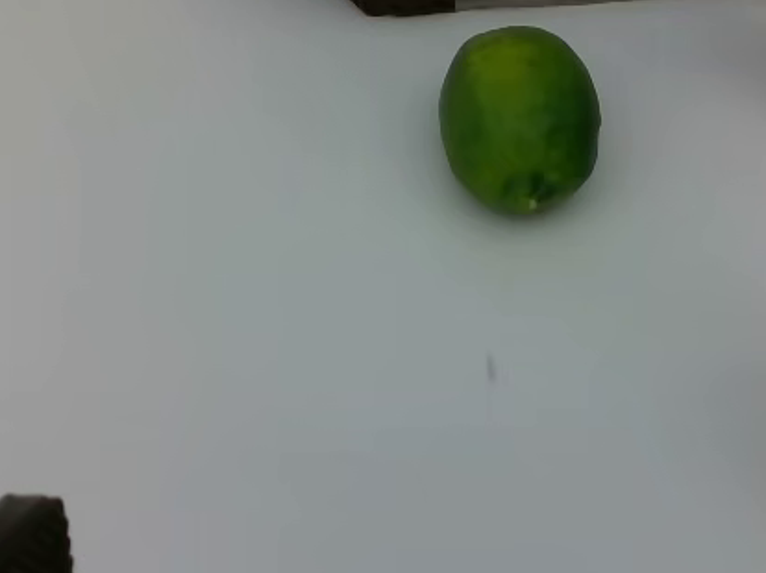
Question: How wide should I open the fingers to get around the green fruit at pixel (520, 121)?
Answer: ~6.1 centimeters

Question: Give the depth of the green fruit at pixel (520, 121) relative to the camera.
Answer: ~41.9 centimeters

